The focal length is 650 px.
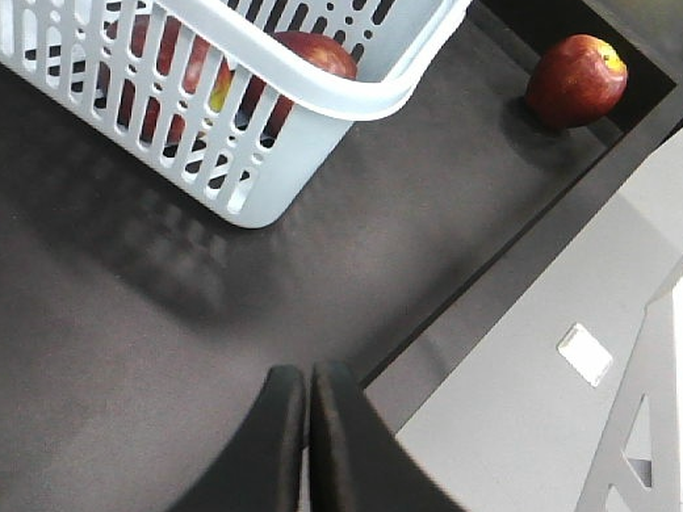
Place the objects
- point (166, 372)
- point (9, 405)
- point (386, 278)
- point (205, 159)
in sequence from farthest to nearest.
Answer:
point (386, 278) > point (205, 159) > point (166, 372) > point (9, 405)

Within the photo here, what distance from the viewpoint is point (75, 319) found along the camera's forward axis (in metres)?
0.331

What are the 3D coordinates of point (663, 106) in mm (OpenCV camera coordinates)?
(283, -131, 587)

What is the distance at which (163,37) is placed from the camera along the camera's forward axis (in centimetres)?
33.3

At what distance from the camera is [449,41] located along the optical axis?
2.094ft

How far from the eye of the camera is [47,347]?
0.317 meters

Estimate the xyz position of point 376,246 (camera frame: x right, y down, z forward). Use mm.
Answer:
(25, -7, 453)

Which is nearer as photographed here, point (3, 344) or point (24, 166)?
point (3, 344)

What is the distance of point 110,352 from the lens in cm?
33.0

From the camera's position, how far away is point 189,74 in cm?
33.7

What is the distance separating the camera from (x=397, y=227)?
1.550 ft

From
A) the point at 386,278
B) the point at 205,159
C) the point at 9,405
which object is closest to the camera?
the point at 9,405

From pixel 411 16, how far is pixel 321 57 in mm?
66

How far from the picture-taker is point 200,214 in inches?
15.85

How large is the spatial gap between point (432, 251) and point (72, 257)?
0.248 metres

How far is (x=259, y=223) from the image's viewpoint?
40.2 cm

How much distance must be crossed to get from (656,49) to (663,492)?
44.1 centimetres

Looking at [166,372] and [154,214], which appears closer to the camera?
[166,372]

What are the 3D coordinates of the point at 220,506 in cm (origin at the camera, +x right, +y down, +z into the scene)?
(-1.3, 2.8, 7.2)

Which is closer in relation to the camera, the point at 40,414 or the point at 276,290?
the point at 40,414

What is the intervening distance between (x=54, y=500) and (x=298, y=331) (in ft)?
0.518

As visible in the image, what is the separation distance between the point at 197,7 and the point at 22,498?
0.226 m

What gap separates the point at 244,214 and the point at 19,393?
0.517 feet
